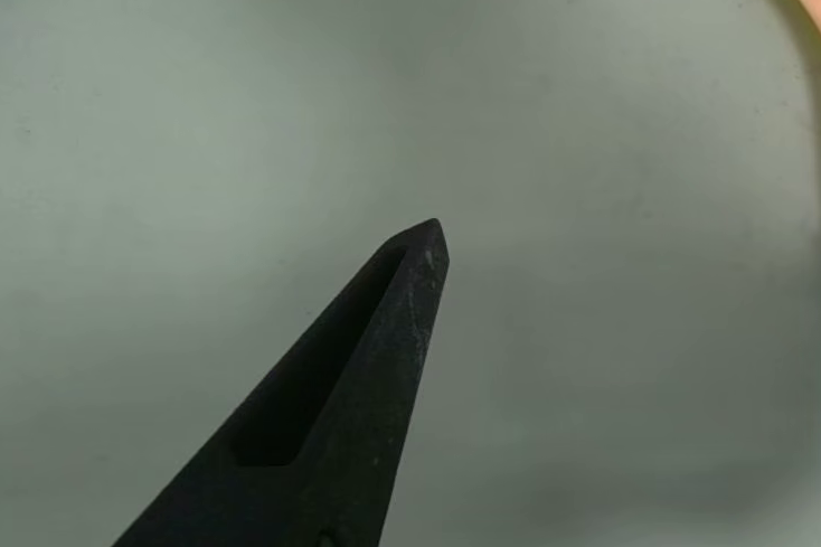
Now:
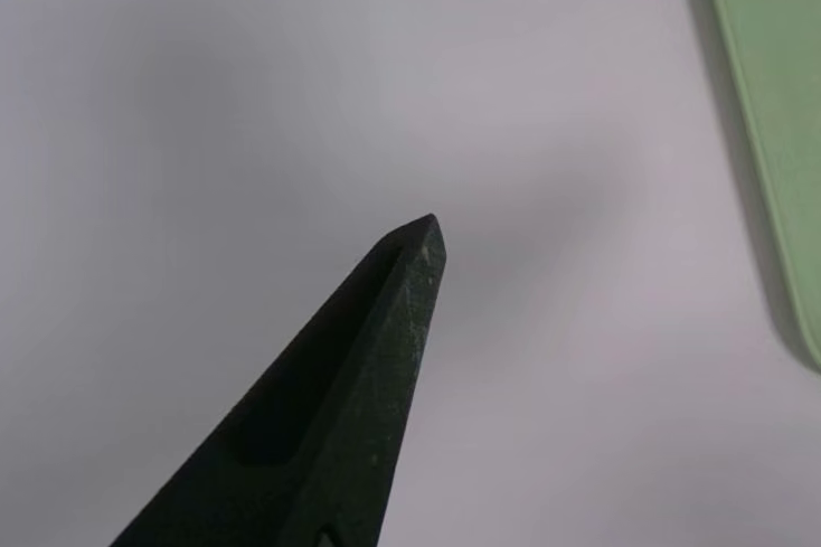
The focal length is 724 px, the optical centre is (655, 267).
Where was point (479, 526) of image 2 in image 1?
out of view
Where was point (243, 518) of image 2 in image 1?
on the gripper
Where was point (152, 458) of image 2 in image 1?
out of view
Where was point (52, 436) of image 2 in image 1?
out of view
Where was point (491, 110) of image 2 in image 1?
out of view
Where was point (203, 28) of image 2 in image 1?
out of view
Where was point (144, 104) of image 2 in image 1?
out of view
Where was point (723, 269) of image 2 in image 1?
out of view
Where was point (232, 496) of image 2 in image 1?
on the gripper
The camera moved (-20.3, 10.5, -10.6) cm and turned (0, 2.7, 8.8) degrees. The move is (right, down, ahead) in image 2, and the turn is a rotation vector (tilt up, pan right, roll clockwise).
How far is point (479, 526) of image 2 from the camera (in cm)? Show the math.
Match in image 1: out of view, so can't triangulate
Estimated depth ≈ 26.2 cm
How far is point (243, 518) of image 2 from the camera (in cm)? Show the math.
Match in image 1: it moves with the camera, so can't triangulate
Estimated depth ≈ 6.8 cm
